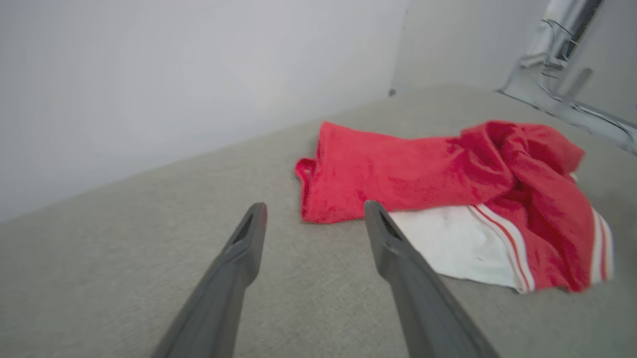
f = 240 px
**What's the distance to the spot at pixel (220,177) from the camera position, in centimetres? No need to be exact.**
approx. 31 centimetres

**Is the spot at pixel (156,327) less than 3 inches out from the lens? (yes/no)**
no

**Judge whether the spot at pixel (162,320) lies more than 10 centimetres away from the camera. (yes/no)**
yes

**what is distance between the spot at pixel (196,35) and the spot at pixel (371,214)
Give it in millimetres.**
approx. 413 millimetres

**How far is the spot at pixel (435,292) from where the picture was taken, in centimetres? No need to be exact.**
approx. 6 centimetres

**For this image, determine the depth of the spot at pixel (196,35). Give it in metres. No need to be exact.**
approx. 0.37 metres

